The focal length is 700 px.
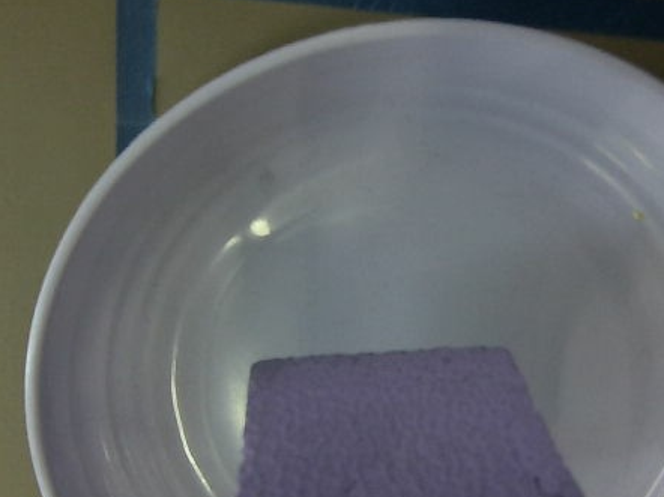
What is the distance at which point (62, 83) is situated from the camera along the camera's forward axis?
18.0 cm

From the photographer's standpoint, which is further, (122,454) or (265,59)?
(122,454)

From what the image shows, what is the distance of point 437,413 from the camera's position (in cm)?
13.1

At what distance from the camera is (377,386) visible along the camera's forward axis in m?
0.138

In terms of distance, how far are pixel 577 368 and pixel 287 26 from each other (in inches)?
4.75

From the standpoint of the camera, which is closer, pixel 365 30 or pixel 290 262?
pixel 365 30

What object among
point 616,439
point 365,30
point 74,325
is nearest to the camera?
point 365,30

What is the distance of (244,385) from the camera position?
7.66 inches

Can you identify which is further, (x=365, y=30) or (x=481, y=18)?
(x=481, y=18)

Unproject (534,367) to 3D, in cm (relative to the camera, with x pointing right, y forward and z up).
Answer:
(5.7, 19.3, -3.3)

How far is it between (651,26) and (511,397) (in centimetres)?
10.3

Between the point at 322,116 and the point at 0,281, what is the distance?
0.102m

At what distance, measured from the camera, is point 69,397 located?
18.0 centimetres

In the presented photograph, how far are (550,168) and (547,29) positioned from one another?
35 mm

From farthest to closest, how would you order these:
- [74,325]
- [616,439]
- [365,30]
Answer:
1. [616,439]
2. [74,325]
3. [365,30]

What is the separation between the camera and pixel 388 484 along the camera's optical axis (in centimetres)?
11.7

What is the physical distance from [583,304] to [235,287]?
0.094 metres

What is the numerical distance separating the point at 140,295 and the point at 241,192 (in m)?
0.037

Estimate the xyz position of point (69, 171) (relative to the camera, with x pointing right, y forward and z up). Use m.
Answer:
(-0.070, 0.186, 0.020)

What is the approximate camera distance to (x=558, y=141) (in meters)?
0.171

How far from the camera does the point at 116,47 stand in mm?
178

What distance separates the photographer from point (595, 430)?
0.646ft

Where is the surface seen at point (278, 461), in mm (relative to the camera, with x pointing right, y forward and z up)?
(-9, 122, -38)
